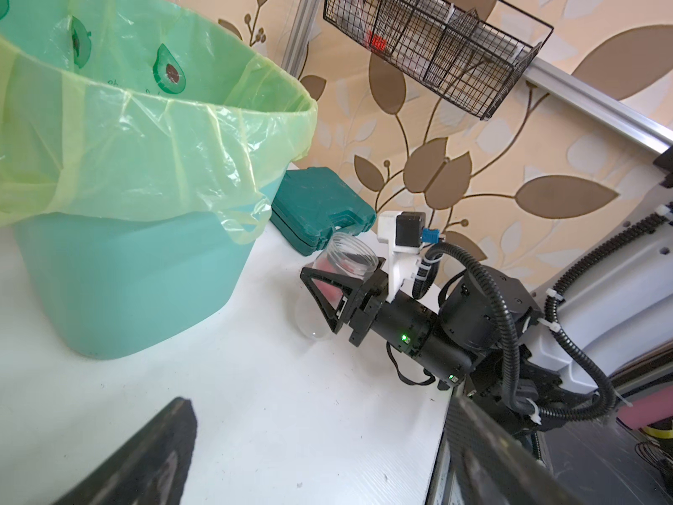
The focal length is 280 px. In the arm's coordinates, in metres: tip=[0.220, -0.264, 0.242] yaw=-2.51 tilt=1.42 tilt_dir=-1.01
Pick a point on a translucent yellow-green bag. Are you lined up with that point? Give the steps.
Translucent yellow-green bag: at (94, 107)
Spot straight below the gripper: below the image
Gap right in the image ≈ -0.119 m
Gap up in the image ≈ 0.087 m
Image right, in the arm's axes = (cos(yaw), sin(yaw)) = (cos(-2.51), sin(-2.51)) = (-0.807, -0.590)
Image up, in the arm's axes = (-sin(yaw), cos(yaw)) = (0.590, -0.807)
Move = gap right × image right + gap up × image up = -0.119 × (-0.807, -0.590) + 0.087 × (0.590, -0.807) = (0.147, 0.000) m
Target = tip + move = (0.220, -0.264) + (0.147, 0.000) = (0.367, -0.264) m
Distance to move = √(0.147² + 0.000²) = 0.147 m
Lined up (within 0.02 m)? 0.147 ≥ 0.02, so no
